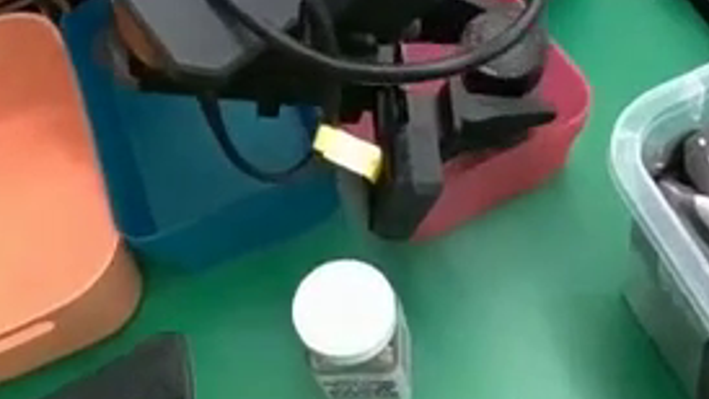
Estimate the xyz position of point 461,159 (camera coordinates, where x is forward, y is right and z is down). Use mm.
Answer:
(465, 60, -22)

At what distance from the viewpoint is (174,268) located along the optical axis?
516mm

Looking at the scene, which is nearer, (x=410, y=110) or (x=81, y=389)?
(x=81, y=389)

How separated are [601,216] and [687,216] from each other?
0.17 metres

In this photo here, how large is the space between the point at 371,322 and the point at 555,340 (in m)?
0.14

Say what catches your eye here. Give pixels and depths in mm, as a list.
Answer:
- white-topped jar (350, 330): 364 mm
- blue tray (203, 180): 539 mm
- red tray (482, 190): 477 mm

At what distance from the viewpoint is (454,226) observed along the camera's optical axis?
19.78 inches

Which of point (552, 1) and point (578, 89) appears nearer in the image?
point (578, 89)

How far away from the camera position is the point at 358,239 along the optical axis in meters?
0.51

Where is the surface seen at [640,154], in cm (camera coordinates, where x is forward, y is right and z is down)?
(34.2, 11.7, -1.8)

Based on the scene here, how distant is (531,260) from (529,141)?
7.8 cm

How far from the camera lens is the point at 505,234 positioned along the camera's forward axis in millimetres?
496

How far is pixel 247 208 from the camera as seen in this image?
46.9 cm

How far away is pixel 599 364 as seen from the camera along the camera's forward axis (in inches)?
17.71

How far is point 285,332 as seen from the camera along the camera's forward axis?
486 mm

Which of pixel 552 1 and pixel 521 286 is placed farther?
pixel 552 1

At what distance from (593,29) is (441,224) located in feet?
0.58

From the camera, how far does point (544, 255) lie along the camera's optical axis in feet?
1.59
